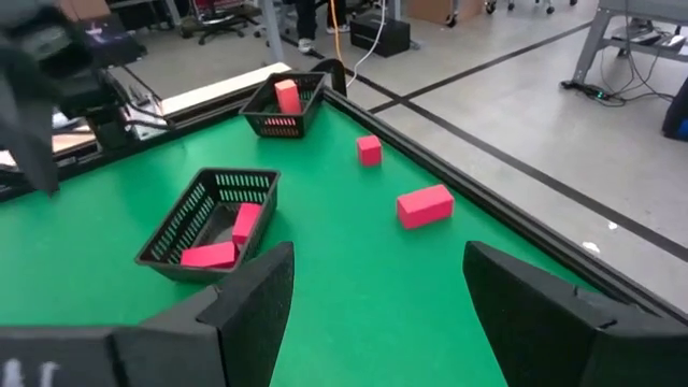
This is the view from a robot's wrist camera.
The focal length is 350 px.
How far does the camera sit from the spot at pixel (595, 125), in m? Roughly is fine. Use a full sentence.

From where the picture was taken, the spot at pixel (595, 125) is about 2.02 m away.

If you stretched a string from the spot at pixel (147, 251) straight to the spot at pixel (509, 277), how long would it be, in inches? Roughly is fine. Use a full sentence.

The spot at pixel (147, 251) and the spot at pixel (509, 277) sit about 15 in from each other.

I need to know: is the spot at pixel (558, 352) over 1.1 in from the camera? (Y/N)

Y

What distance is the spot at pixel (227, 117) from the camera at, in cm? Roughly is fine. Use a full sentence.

The distance from the camera to the spot at pixel (227, 117) is 65 cm.

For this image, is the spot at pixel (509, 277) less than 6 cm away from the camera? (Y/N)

N

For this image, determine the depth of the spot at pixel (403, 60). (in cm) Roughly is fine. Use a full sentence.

The distance between the lens and the spot at pixel (403, 60) is 288 cm.

